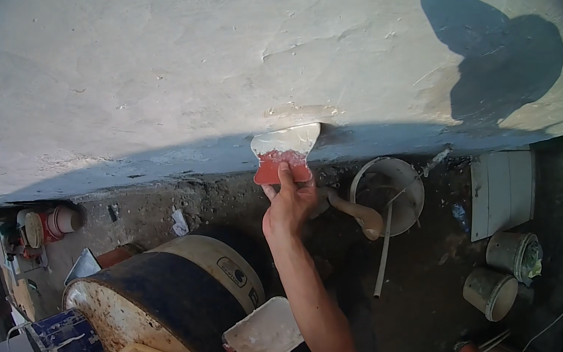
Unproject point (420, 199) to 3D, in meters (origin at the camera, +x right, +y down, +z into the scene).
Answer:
(0.562, 0.086, 0.789)

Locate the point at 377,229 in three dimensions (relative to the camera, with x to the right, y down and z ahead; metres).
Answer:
(0.192, 0.104, 0.415)

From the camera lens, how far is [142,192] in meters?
1.175

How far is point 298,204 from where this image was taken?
321 millimetres

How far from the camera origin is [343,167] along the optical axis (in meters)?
1.197

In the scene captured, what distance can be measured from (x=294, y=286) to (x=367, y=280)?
3.137 ft

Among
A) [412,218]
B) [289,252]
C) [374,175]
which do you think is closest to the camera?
[289,252]

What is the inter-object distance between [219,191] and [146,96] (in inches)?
41.93

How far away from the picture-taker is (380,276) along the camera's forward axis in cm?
59.3

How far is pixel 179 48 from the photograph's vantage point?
13.3 centimetres

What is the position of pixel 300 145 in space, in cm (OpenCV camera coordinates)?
(3.2, -5.0, 37.1)

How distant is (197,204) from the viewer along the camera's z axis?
1227 millimetres

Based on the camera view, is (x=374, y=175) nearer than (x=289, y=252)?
No

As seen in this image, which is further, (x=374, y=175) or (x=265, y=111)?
(x=374, y=175)

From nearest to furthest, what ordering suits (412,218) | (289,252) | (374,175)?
(289,252) < (412,218) < (374,175)

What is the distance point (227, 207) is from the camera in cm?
123.2

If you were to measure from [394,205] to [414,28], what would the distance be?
970 millimetres

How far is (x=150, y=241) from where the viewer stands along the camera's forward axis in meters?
1.248

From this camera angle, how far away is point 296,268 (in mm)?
304

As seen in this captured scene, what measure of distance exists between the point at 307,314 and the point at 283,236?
0.134 m

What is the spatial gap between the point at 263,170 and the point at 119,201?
1.425 m

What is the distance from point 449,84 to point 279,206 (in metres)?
0.289
